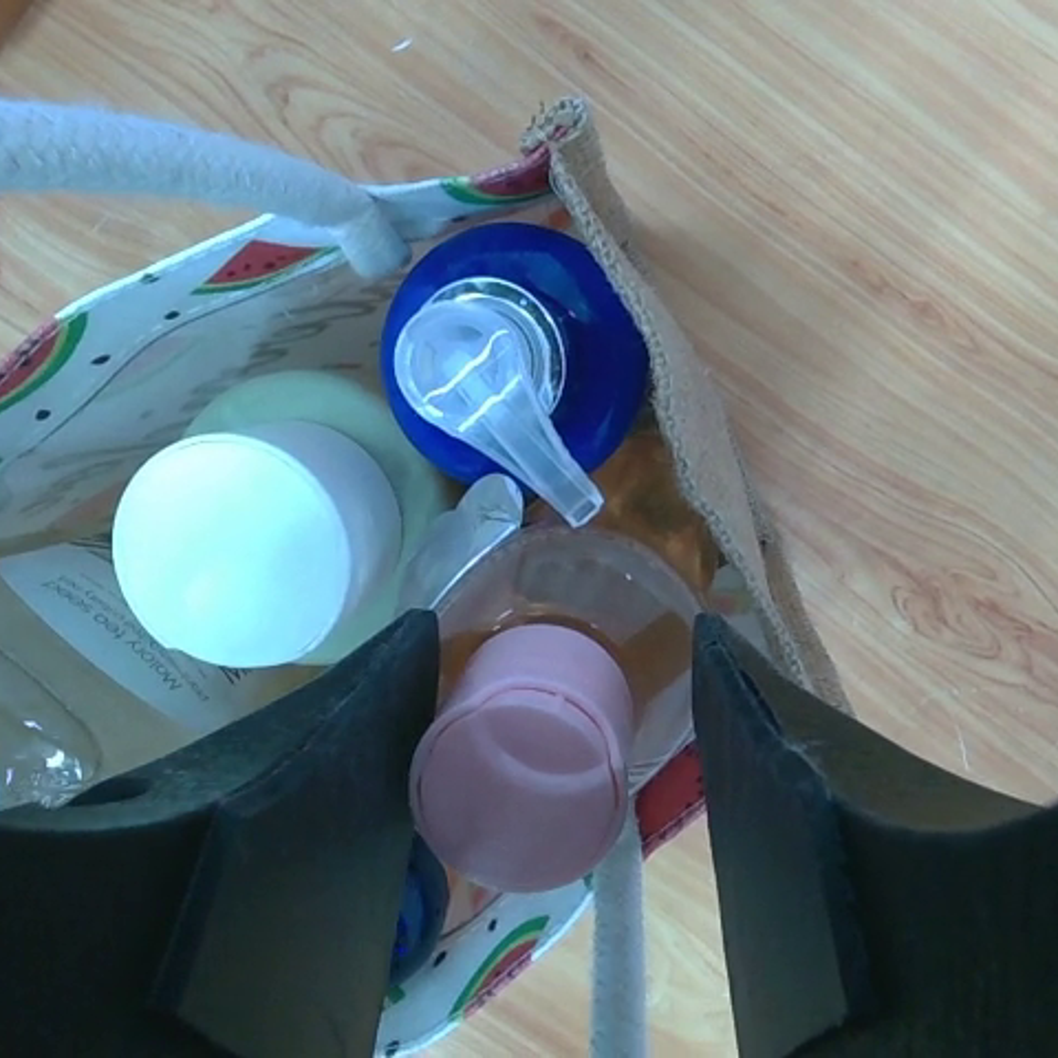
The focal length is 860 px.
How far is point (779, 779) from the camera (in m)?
0.080
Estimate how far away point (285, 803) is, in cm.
8.0
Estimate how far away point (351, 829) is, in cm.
10.1
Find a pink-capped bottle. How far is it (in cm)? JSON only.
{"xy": [525, 757], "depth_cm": 11.6}
